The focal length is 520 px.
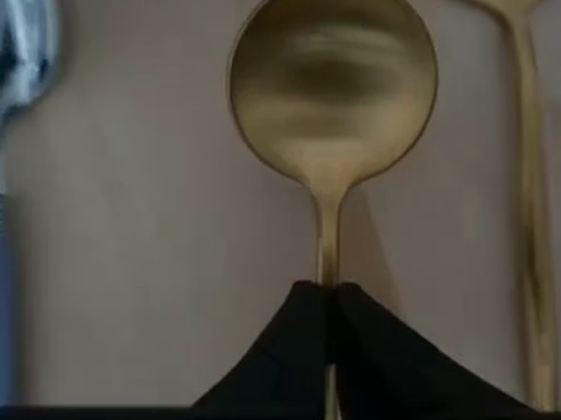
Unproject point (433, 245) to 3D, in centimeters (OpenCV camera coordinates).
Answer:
(3.9, 0.9, 13.0)

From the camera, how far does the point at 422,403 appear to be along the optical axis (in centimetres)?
6.0

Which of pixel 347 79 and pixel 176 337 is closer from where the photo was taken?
pixel 347 79

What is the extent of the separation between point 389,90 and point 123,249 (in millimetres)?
79

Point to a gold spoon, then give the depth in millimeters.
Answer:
[333, 77], 105 millimeters

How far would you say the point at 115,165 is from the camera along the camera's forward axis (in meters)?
0.136

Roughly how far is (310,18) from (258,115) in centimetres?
2.2

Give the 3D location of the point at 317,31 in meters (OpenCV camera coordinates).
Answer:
(0.007, -0.035, 0.103)

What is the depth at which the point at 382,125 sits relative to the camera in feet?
0.350

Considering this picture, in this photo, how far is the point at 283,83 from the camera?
0.105 metres

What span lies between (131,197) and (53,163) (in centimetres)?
2.3

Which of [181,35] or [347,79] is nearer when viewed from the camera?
[347,79]

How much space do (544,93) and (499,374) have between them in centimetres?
7.1

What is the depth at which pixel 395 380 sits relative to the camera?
0.214 feet

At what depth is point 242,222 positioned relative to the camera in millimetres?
134

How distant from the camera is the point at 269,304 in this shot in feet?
0.440

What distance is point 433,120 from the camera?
0.422 feet
